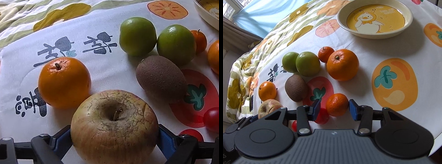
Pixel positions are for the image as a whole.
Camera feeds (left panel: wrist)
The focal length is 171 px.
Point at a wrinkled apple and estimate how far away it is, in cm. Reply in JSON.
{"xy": [114, 130], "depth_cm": 11.1}
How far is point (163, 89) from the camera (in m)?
0.18
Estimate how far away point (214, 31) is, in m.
0.27
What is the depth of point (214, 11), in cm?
30.1
